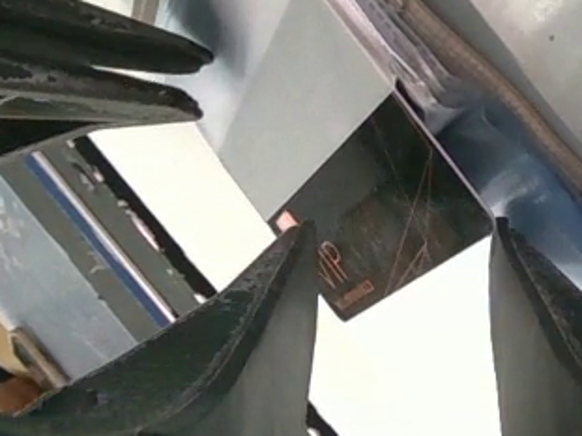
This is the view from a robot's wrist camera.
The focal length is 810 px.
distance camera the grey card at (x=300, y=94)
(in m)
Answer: approx. 0.163 m
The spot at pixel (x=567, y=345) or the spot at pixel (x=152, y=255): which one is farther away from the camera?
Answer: the spot at pixel (x=152, y=255)
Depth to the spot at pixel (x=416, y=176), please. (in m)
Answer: approx. 0.148 m
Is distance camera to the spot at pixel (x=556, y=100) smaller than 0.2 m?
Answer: yes
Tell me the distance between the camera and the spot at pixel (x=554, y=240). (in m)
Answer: approx. 0.133 m
